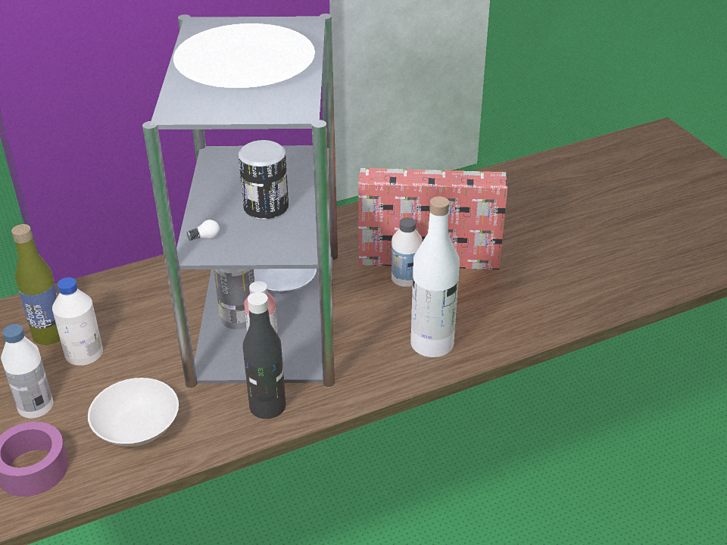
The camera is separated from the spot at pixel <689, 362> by two hundred sixty-four centimetres.
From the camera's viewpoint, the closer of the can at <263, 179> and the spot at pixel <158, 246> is the can at <263, 179>.
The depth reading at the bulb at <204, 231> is one hundred fifty-five centimetres.
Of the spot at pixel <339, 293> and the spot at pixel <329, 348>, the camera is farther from the spot at pixel <339, 293>.
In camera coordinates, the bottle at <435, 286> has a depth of one hundred sixty-two centimetres.
